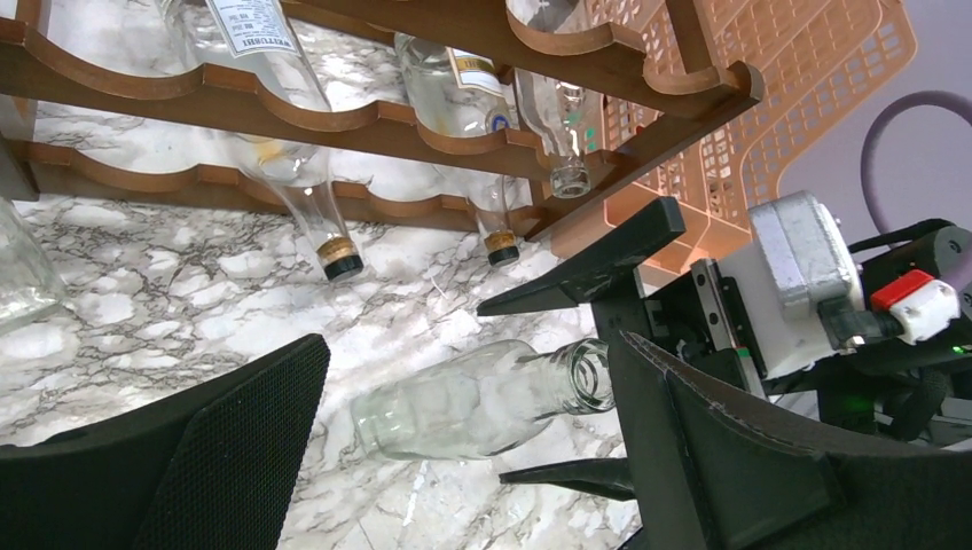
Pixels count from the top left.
Prompt: To end up at the labelled bottle @ (454,88), should the rack @ (217,97) be nudged left or right?
Response: right

Prompt: would the labelled bottle @ (454,88) travel farther from the camera or closer to it on its way to the rack @ (217,97)?
Response: closer

